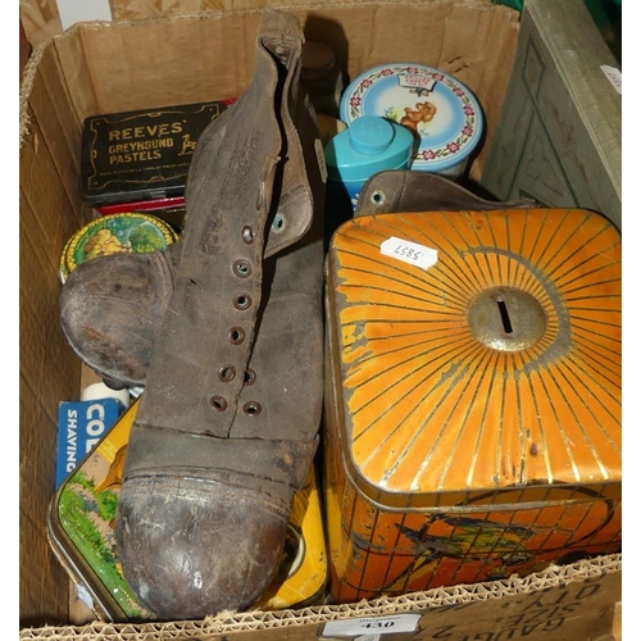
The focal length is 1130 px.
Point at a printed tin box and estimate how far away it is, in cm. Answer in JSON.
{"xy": [471, 398], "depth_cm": 59.3}
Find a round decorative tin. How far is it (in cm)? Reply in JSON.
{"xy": [421, 112], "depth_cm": 82.3}
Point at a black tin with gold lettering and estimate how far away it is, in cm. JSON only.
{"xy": [141, 151], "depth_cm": 83.6}
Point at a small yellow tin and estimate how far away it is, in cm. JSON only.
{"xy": [99, 540], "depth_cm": 69.2}
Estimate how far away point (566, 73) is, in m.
0.709
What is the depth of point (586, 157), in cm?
69.3
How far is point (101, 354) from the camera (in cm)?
70.2
